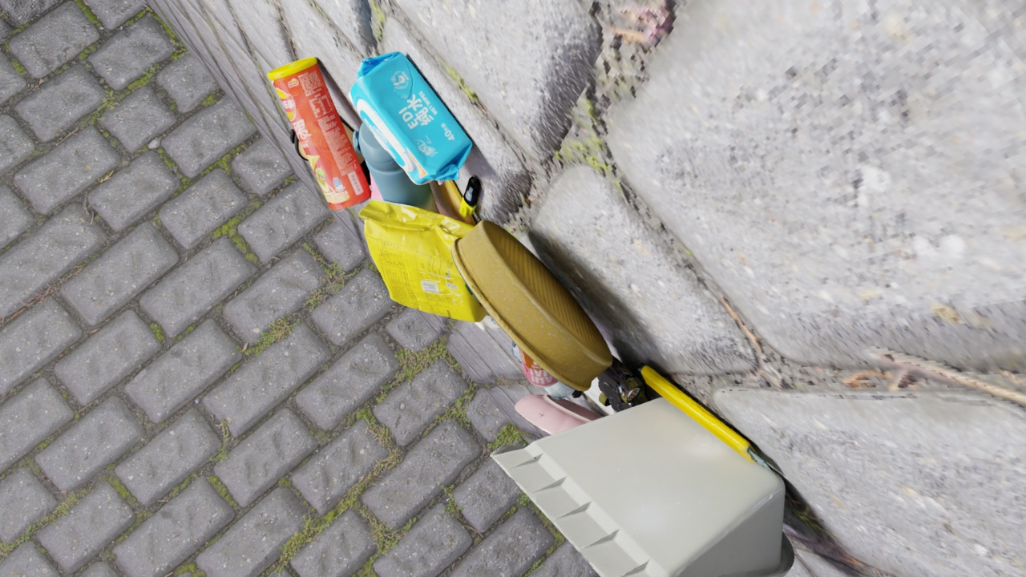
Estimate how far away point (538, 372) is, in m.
1.078
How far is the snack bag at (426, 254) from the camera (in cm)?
97.1
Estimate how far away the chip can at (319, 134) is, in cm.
107.2
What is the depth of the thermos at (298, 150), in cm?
118.4
